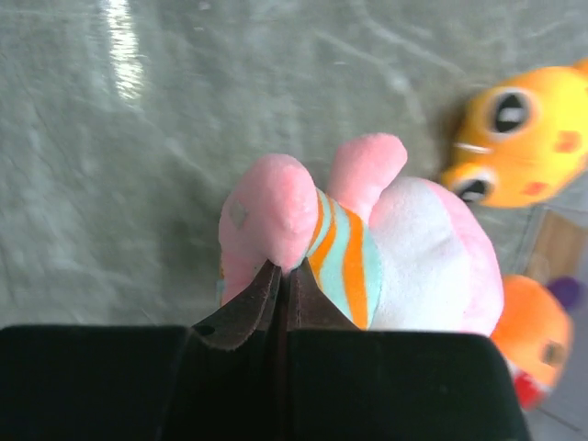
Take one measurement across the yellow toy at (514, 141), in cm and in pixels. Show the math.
True size ≈ 10.1 cm
Opposite edges: (514, 77), (514, 207)
Size in pixels = 207 - 77 = 130 px
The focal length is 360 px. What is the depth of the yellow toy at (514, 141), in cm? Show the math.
Depth = focal length * true size / size in pixels = 360 * 10.1 / 130 = 28.0 cm
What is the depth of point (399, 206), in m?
0.172
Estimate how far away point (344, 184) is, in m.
0.167
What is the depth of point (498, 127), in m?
0.253
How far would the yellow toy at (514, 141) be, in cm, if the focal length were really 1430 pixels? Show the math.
Depth = focal length * true size / size in pixels = 1430 * 10.1 / 130 = 111.1 cm
